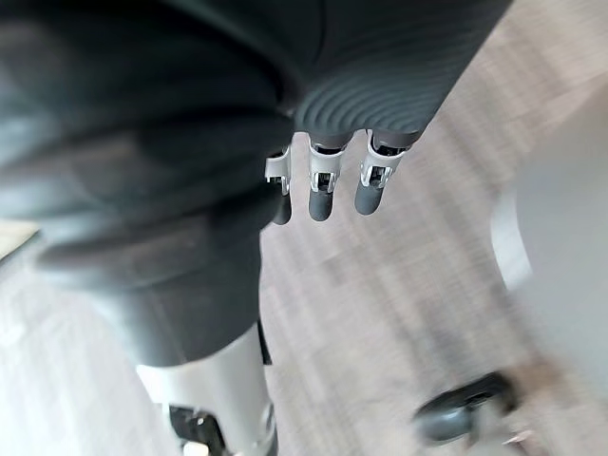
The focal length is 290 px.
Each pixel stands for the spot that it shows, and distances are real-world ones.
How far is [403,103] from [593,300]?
0.204 meters

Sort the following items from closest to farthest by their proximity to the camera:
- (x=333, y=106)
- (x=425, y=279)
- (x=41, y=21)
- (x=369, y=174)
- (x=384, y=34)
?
1. (x=41, y=21)
2. (x=384, y=34)
3. (x=333, y=106)
4. (x=369, y=174)
5. (x=425, y=279)

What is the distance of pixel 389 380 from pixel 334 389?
0.109 metres

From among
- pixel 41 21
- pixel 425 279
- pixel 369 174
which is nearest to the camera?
pixel 41 21

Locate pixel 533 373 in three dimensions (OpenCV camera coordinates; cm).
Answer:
(37.8, 21.5, 45.5)

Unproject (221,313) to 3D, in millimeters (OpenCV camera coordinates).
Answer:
(-17, 17, 64)

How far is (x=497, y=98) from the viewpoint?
509 millimetres

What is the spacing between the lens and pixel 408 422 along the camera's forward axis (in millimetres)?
514

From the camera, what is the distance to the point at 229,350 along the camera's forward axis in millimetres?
66

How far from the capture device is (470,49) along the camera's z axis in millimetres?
71

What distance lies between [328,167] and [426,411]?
1.736ft

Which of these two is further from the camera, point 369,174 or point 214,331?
point 369,174

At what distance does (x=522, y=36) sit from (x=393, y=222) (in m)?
0.400

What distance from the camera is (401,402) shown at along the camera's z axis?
1.707 ft

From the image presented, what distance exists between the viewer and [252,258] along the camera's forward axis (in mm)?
69

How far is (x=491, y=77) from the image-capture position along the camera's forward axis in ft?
1.694

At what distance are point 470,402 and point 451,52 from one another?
1.906ft

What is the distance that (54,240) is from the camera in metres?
0.050

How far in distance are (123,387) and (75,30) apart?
0.988m

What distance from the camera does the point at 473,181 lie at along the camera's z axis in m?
0.509

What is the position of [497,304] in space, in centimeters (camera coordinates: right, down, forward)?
(33.6, 10.9, 48.1)

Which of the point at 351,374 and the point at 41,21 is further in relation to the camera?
the point at 351,374

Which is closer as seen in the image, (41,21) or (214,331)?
(41,21)
